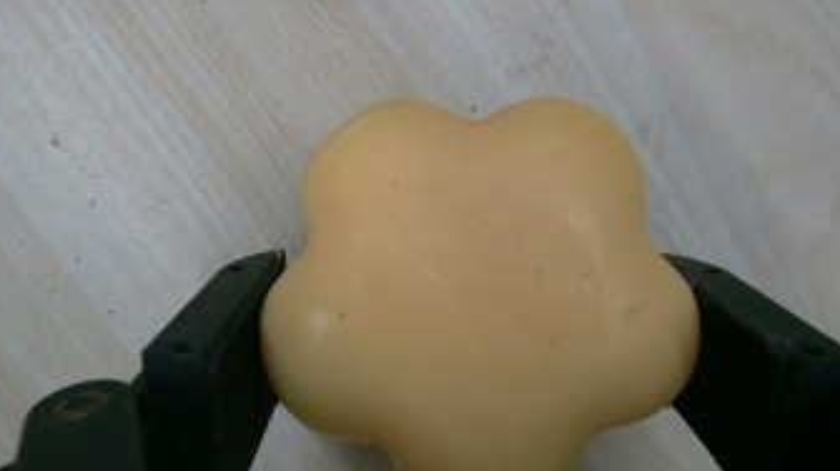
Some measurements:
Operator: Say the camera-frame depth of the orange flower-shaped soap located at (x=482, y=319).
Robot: Depth: 6.9 cm.
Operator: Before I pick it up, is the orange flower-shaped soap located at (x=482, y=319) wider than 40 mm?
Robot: yes
